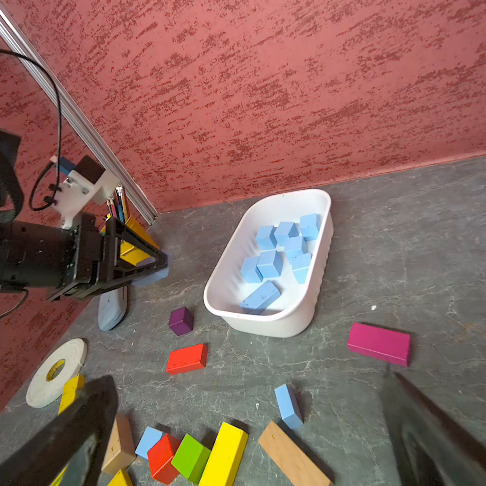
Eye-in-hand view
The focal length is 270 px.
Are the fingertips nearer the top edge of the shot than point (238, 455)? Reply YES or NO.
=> YES.
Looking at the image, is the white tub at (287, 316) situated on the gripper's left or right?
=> Right.
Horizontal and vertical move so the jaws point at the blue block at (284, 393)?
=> Right: 40 mm, down: 182 mm.
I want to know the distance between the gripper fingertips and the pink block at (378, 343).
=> 257 mm.
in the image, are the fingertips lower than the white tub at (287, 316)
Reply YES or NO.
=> YES.
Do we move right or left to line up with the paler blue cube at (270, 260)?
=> Right.
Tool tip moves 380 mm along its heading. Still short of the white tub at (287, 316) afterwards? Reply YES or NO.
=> NO.
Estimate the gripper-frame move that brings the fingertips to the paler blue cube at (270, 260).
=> Right: 38 mm, down: 142 mm, forward: 322 mm.
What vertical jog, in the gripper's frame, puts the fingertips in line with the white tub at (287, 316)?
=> Down: 137 mm.
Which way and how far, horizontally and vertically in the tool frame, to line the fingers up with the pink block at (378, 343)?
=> Right: 144 mm, down: 142 mm.
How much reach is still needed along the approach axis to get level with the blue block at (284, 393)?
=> 130 mm.
